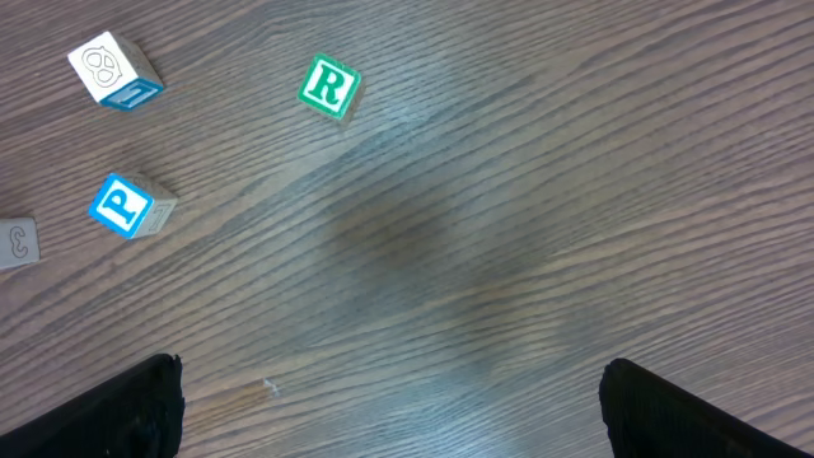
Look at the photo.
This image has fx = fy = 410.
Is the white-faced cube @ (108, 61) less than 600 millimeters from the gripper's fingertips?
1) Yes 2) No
1
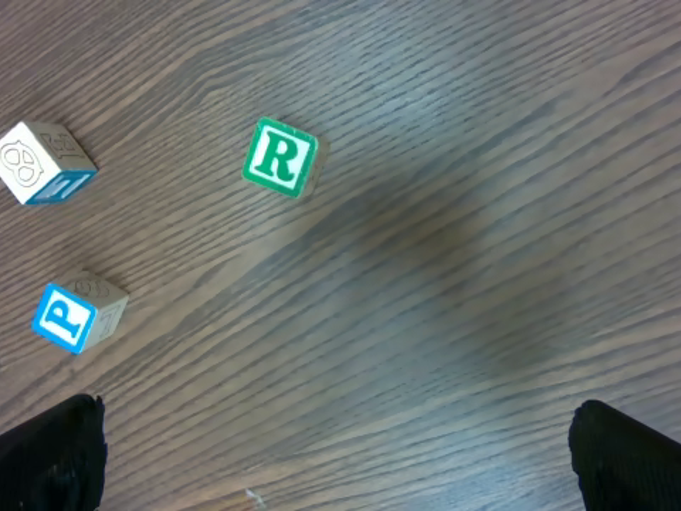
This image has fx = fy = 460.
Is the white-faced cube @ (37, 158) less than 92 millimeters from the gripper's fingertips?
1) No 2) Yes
1
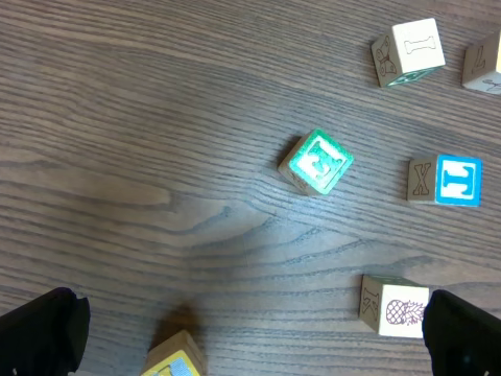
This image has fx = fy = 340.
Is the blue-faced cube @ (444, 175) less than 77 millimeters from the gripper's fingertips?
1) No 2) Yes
1
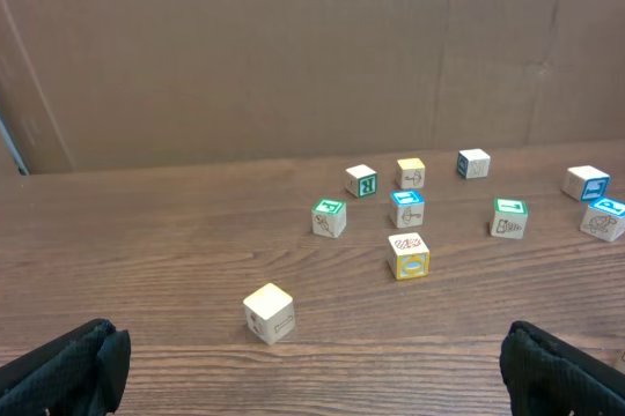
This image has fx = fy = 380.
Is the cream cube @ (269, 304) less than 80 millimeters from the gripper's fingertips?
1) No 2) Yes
1
